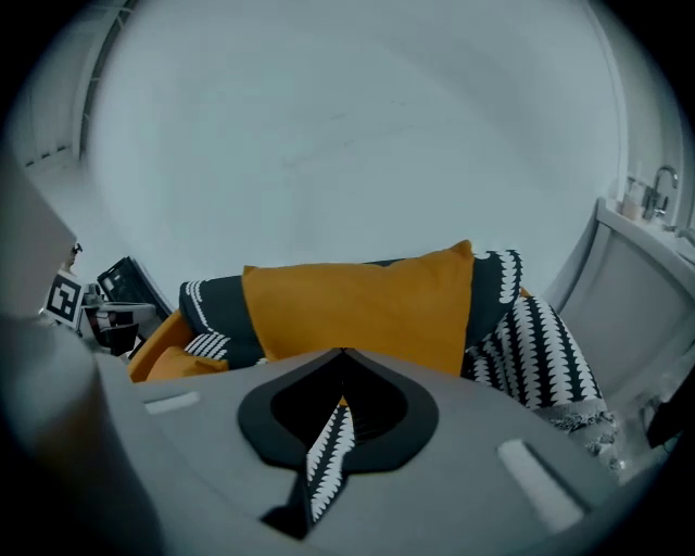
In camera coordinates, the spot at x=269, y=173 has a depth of 0.379 m.
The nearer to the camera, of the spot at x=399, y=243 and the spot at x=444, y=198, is the spot at x=444, y=198.
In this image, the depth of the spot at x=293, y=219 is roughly 0.442 m.
